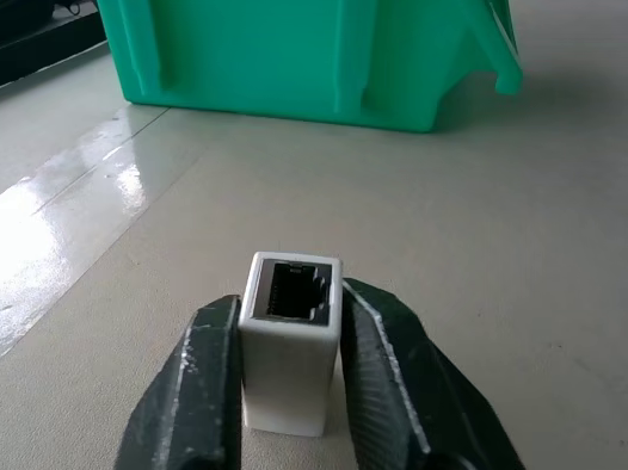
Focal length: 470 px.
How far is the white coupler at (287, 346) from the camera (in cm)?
10.0
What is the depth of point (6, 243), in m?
0.164
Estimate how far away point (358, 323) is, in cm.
8.7
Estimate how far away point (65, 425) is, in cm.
10.7
